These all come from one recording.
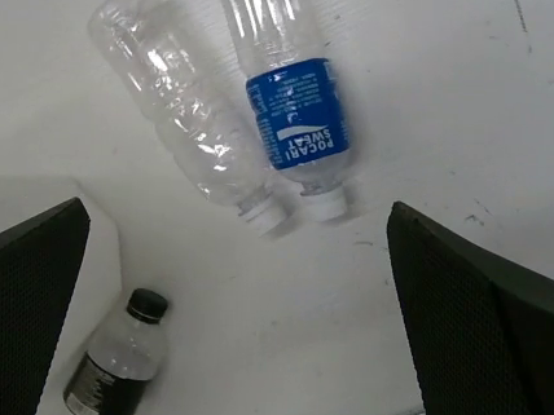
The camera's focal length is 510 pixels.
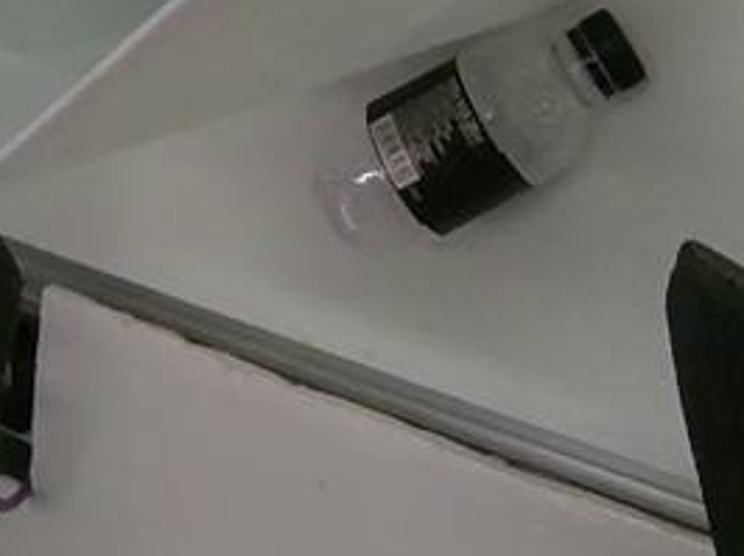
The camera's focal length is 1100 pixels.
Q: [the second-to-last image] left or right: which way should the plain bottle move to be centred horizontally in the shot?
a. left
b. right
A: b.
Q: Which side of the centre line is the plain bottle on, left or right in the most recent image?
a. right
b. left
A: a.
